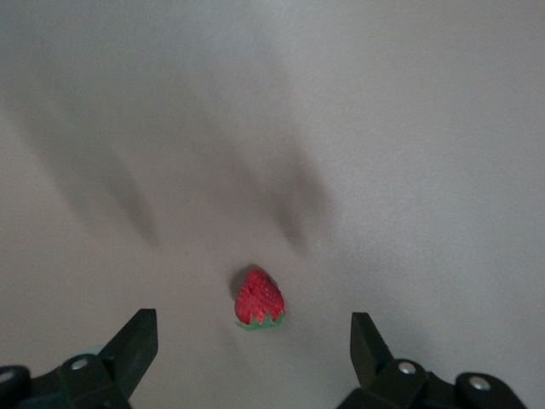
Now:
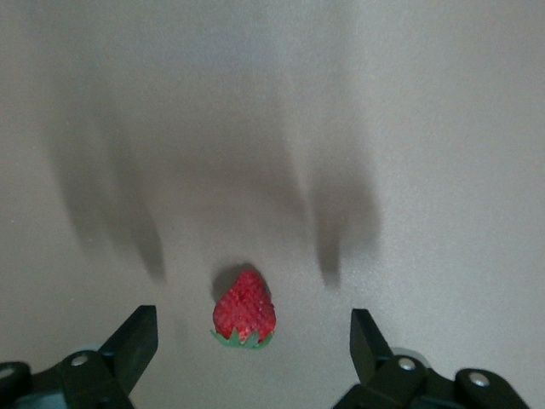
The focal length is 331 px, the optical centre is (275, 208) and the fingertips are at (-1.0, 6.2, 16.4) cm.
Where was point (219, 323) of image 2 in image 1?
[239, 314]
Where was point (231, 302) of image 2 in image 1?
[244, 296]
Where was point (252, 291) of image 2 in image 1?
[258, 284]
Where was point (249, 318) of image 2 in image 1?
[260, 304]
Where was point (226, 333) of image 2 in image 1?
[246, 320]
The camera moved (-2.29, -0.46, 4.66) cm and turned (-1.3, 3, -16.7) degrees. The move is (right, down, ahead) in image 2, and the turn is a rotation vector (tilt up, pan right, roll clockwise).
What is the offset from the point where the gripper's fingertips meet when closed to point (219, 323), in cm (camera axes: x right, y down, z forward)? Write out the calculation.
In image 1: (239, 314)
Lens distortion: small
With the camera's turn undone = (239, 314) rotated by (1.3, -3, 16.7) degrees = (194, 290)
Shift in y = 290 − 323 = -33 px
Pixels from centre = 290 − 208 = 82 px
Depth = (focal length × move down − pixels from centre × move ahead) ÷ shift = (331 × (-0.46) − 82 × 4.66) ÷ (-33) = (-152.26 − 382.12) ÷ (-33) = -534.38 ÷ (-33) = 16.2 cm
Right of the camera = (x − centre x) × depth ÷ focal length = (219 − 275) × 16.2 ÷ 331 = -2.7 cm
Down from the camera = (y − centre y) × depth ÷ focal length = (323 − 208) × 16.2 ÷ 331 = 5.6 cm
From the fingertips = (right, down, depth) − fingertips = (-2.7, 5.6, 16.2) − (-1.0, 6.2, 16.4) = (-1.7, -0.6, -0.2) cm
Between the fingers? yes
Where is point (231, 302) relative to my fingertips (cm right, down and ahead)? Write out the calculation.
In image 1: (244, 296)
Lens distortion: small
With the camera's turn undone = (244, 296) rotated by (1.3, -3, 16.7) degrees = (204, 274)
Shift in y = 274 − 302 = -28 px
Pixels from centre = 274 − 208 = 66 px
Depth = (focal length × move down − pixels from centre × move ahead) ÷ shift = (331 × (-0.46) − 66 × 4.66) ÷ (-28) = (-152.26 − 307.56) ÷ (-28) = -459.82 ÷ (-28) = 16.4 cm
Right of the camera = (x − centre x) × depth ÷ focal length = (231 − 275) × 16.4 ÷ 331 = -2.2 cm
Down from the camera = (y − centre y) × depth ÷ focal length = (302 − 208) × 16.4 ÷ 331 = 4.7 cm
From the fingertips = (right, down, depth) − fingertips = (-2.2, 4.7, 16.4) − (-1.0, 6.2, 16.4) = (-1.2, -1.5, 0.0) cm
Between the fingers? maybe
